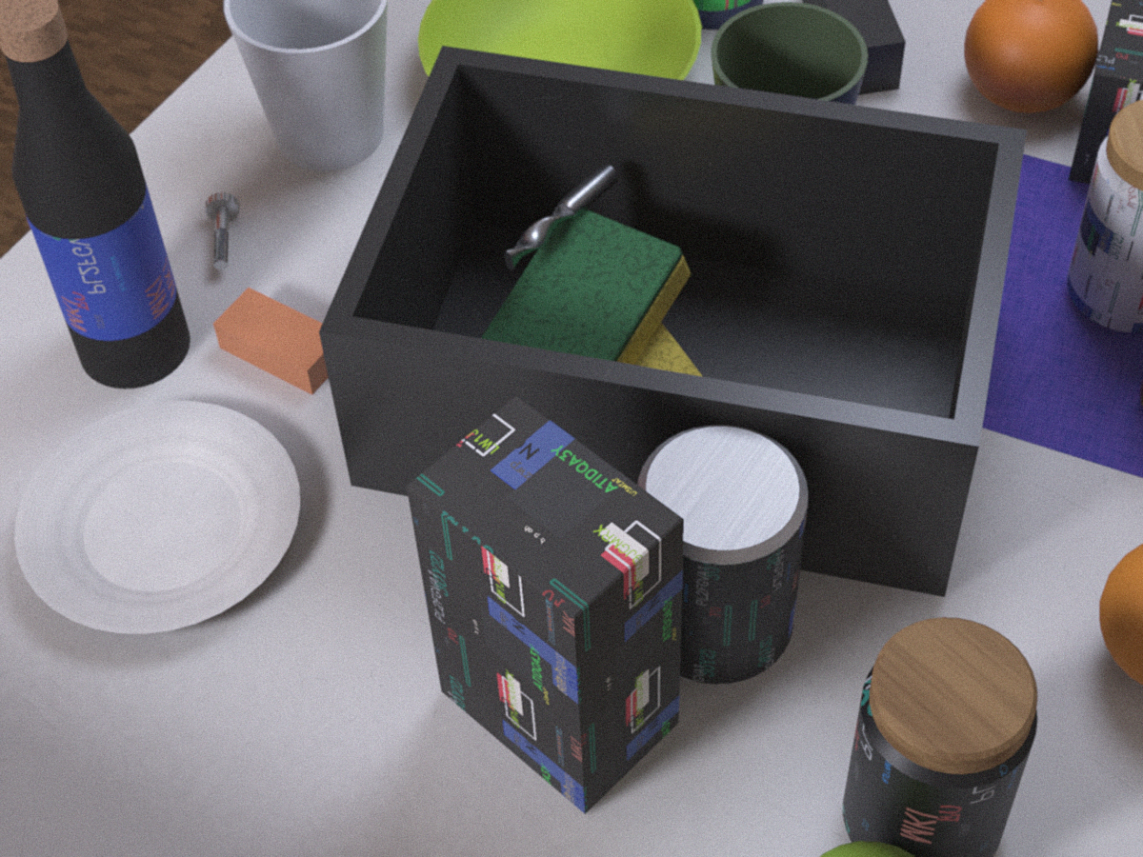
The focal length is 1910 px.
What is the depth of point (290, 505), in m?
0.94
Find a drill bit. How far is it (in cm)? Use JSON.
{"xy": [564, 212], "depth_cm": 96.8}
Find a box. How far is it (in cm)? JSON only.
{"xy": [551, 599], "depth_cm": 72.9}
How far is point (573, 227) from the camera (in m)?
0.98
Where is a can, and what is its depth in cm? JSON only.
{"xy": [732, 547], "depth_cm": 80.7}
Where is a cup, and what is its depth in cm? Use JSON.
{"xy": [320, 84], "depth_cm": 104.3}
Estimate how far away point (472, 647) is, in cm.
82.4
